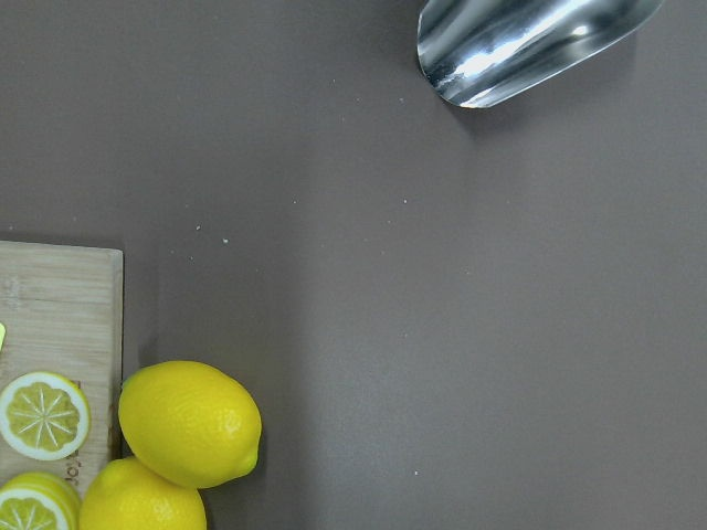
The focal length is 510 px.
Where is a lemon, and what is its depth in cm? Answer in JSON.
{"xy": [190, 420], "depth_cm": 28.4}
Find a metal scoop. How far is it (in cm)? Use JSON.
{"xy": [484, 50], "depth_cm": 29.8}
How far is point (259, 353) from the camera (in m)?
0.340
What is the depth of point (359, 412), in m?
0.342
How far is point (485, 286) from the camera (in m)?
0.332
